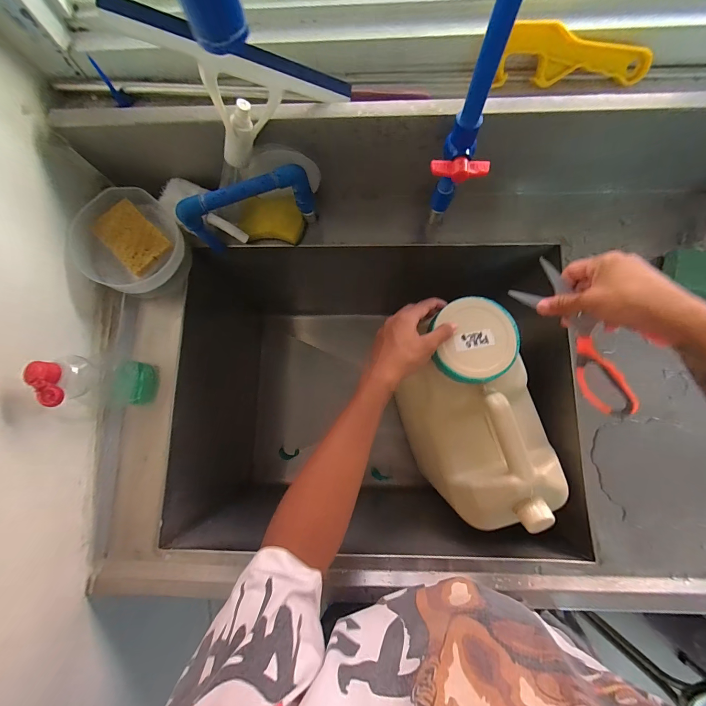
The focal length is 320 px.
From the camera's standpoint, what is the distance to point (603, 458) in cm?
44.7

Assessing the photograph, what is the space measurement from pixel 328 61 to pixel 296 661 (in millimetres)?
634

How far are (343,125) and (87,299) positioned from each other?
16.93 inches

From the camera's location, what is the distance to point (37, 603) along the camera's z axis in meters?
0.364

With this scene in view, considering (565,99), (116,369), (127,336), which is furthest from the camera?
(127,336)

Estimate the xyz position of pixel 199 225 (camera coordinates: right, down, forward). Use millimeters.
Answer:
(-217, -181, 446)

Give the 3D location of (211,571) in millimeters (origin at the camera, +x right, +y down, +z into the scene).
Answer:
(-195, 301, 436)

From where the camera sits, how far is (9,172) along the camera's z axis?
0.395 meters

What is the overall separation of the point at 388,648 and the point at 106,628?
533 mm

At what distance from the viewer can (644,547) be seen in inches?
16.91

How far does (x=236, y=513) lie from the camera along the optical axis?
661mm

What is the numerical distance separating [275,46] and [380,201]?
0.780 feet

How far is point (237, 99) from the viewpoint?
0.353 metres

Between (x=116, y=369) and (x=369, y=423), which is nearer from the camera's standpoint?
(x=369, y=423)

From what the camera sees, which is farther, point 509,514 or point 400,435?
point 400,435

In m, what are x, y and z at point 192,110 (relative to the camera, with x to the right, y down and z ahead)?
(-0.202, -0.305, 0.397)

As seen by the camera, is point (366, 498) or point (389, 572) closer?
point (389, 572)

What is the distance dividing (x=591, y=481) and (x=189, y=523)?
615 mm

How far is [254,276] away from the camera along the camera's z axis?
2.770 ft

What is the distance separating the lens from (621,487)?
44.4cm

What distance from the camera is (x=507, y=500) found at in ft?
1.353

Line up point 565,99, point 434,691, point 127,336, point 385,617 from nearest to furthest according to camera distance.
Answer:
point 434,691
point 385,617
point 565,99
point 127,336

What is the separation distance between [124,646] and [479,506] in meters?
0.645
